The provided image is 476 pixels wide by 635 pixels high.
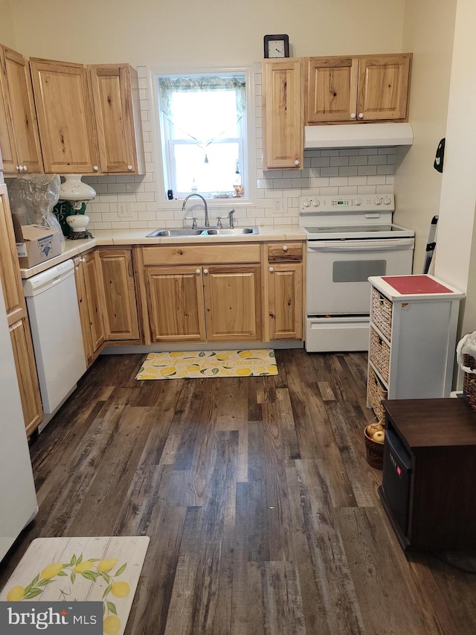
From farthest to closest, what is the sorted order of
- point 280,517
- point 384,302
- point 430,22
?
1. point 430,22
2. point 384,302
3. point 280,517

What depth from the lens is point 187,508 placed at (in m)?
2.10

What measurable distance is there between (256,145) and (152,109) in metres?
0.88

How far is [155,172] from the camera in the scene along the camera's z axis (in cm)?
404

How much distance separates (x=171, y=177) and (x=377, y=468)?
9.66 ft

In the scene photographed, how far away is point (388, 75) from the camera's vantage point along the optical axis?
11.5 ft

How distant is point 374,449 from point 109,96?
307 centimetres

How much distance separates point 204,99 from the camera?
4.01 meters

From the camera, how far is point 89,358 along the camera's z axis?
344 cm

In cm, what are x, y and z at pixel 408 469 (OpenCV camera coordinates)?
(61, 54, 173)

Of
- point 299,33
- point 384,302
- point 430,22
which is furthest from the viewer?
point 299,33

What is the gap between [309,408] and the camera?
2930 mm

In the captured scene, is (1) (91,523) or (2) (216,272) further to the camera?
(2) (216,272)

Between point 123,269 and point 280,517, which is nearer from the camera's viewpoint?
point 280,517

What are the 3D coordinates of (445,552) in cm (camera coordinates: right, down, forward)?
(77, 87, 180)

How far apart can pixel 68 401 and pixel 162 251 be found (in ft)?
4.13

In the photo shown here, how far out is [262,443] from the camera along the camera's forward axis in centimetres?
258

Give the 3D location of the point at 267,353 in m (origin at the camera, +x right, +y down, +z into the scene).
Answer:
(0.23, 0.28, 3.83)

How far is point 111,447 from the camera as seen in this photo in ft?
8.52

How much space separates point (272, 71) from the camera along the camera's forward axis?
3.53 m

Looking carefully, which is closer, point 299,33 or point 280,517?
point 280,517

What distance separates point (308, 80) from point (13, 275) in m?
2.51

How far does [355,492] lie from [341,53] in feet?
10.7
